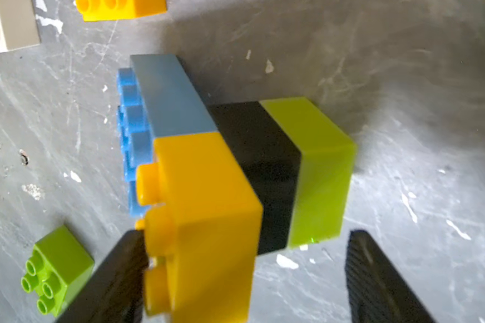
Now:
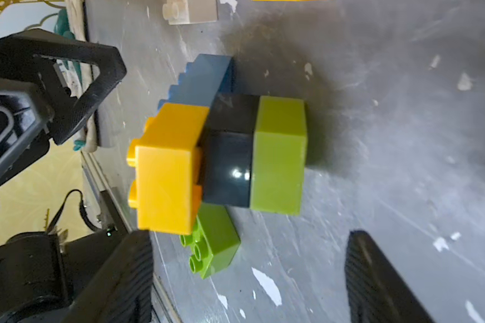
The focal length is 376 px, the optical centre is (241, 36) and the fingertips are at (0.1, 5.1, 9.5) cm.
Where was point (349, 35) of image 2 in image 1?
[181, 42]
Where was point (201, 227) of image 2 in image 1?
[47, 262]
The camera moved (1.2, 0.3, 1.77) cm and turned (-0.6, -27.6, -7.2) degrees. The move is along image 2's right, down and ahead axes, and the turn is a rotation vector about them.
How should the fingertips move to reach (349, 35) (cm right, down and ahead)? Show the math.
Match in image 1: (181, 42)
Lens distortion: small
Without the rotation = (181, 42) rotated by (0.6, 27.6, 7.2) degrees = (366, 42)
Parallax in x = 366 − 349 = 17 px
Pixels from centre = 366 − 241 = 125 px
Depth = (focal length × move right − pixels from centre × move ahead) ÷ parallax = (376 × 1.2 − 125 × 1.77) ÷ 17 = (451.2 − 221.25) ÷ 17 = 229.95 ÷ 17 = 13.5 cm
Right of the camera = (x − centre x) × depth ÷ focal length = (349 − 241) × 13.5 ÷ 376 = 3.9 cm
Down from the camera = (y − centre y) × depth ÷ focal length = (35 − 36) × 13.5 ÷ 376 = 0.0 cm
From the fingertips = (right, down, depth) − fingertips = (3.9, 0.0, 13.5) − (0.1, 5.1, 9.5) = (3.8, -5.1, 4.0) cm
Between the fingers? no
